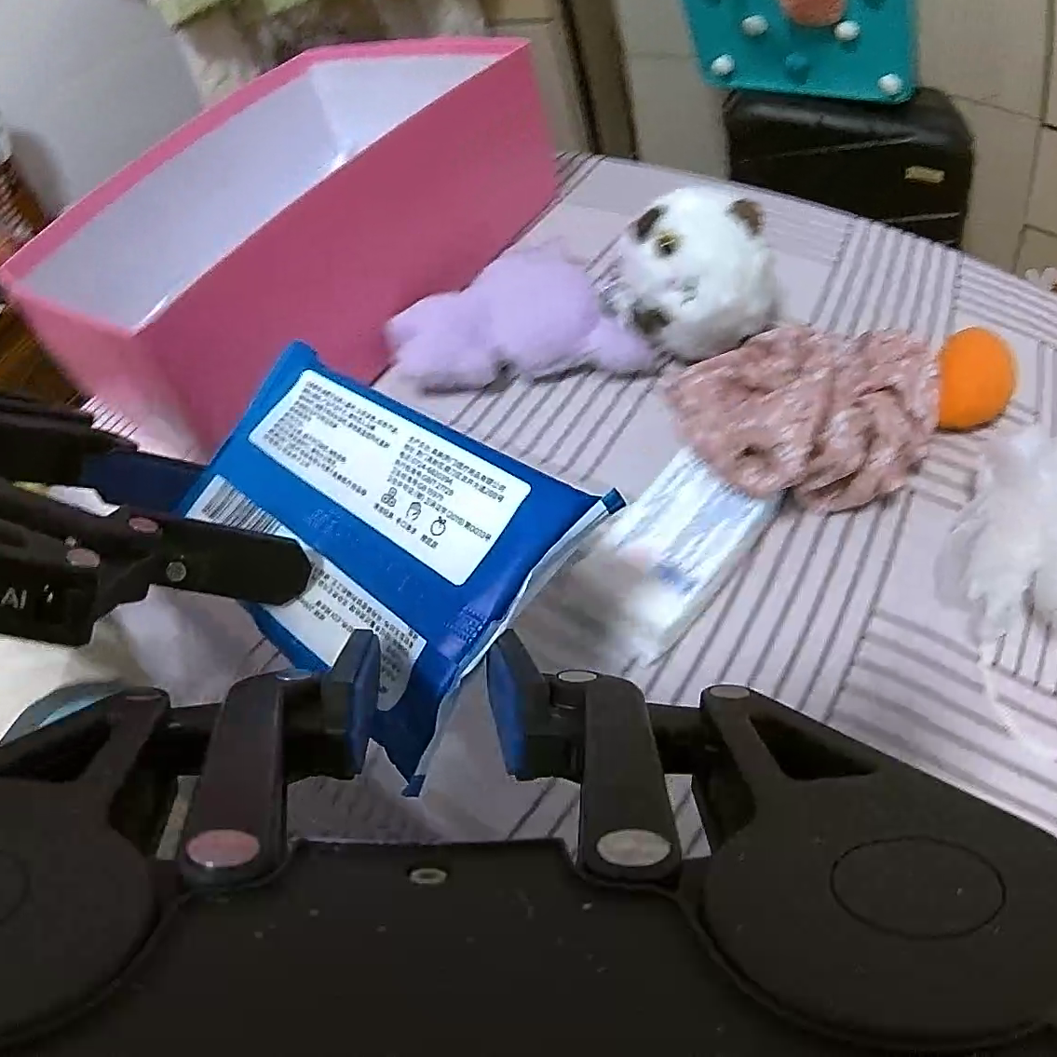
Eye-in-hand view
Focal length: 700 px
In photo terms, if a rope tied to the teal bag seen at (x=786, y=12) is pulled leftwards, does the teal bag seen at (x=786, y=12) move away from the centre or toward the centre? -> Toward the centre.
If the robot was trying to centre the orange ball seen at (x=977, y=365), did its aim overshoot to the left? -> Yes.
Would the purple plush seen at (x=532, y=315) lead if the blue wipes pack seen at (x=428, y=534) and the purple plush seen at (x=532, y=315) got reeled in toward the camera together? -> No.
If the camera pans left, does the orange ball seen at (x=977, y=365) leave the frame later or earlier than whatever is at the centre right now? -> Earlier.
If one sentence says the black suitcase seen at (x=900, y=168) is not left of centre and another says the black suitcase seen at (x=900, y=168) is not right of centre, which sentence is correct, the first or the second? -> The first.
